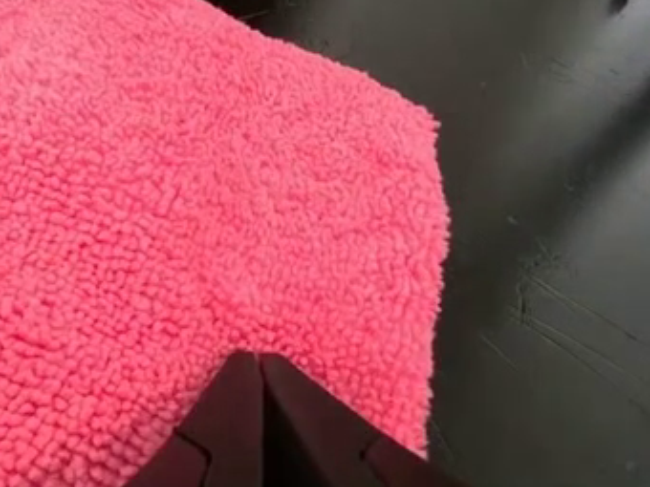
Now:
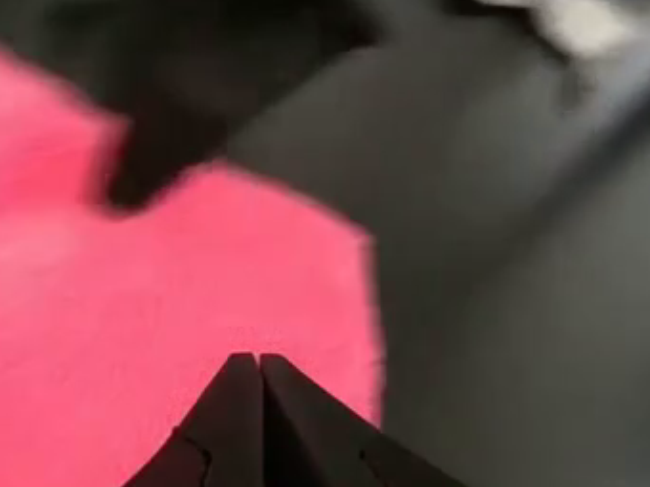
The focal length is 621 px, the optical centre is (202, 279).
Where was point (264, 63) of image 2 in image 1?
moved
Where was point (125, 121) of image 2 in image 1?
moved
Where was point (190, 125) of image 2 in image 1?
moved
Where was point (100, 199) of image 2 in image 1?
moved
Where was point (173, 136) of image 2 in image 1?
moved
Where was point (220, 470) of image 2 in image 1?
on the gripper
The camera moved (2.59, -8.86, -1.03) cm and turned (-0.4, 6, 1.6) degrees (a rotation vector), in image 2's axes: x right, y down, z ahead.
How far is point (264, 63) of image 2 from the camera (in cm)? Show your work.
Match in image 1: it moved, so can't triangulate
Depth ~ 15.8 cm
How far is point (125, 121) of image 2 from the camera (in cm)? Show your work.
Match in image 1: it moved, so can't triangulate
Depth ~ 15.9 cm
